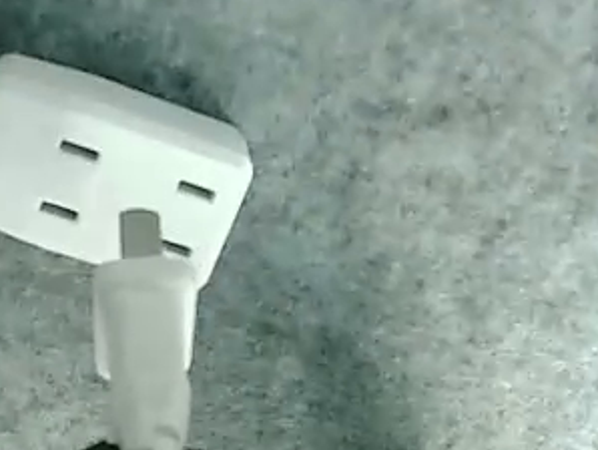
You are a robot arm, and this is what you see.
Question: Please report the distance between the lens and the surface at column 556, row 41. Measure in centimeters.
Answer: Its depth is about 17.8cm.

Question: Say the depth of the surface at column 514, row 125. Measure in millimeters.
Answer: About 183mm from the camera.

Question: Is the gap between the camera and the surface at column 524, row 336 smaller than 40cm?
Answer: Yes.

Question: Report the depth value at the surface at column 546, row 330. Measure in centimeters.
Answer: That's 20.5cm.

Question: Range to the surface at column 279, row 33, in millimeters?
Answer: The surface at column 279, row 33 sits about 170mm away.

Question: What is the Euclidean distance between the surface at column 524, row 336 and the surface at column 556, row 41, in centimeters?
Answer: About 6.5cm, straight-line.

